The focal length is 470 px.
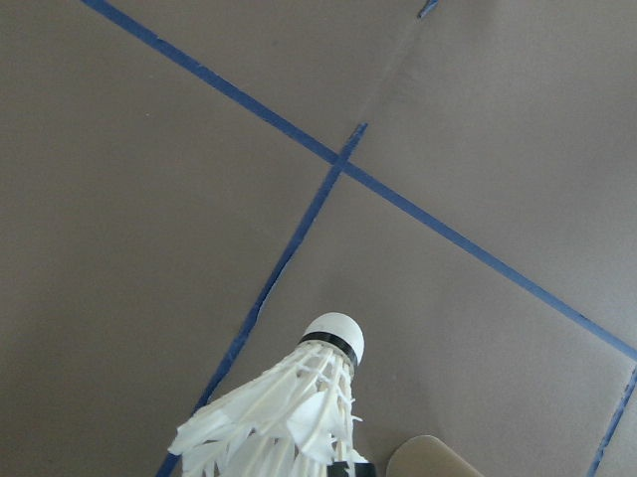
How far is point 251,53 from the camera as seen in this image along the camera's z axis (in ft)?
1.293

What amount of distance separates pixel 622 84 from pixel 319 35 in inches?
12.39

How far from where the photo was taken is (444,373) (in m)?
0.434

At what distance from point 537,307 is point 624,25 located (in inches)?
11.84

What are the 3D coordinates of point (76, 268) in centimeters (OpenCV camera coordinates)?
(-19.2, 1.7, 37.2)

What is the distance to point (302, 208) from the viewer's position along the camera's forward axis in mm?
408

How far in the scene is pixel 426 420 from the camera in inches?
16.97

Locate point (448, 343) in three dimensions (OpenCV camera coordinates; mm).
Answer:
(121, 89, 434)

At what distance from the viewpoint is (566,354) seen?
0.464m

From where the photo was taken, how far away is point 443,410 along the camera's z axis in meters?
0.435

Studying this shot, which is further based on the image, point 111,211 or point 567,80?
point 567,80

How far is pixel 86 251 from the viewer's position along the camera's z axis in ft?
1.228

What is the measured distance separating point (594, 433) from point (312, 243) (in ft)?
1.146

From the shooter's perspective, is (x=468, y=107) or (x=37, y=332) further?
(x=468, y=107)

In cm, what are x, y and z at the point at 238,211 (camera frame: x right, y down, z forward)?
(-6.7, -3.0, 39.7)

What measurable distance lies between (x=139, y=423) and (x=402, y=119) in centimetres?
34.5

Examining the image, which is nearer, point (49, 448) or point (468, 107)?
point (49, 448)

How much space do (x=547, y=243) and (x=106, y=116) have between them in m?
0.414

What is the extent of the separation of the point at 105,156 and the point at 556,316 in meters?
0.437

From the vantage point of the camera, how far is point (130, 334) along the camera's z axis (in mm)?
378

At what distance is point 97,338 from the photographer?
373 mm
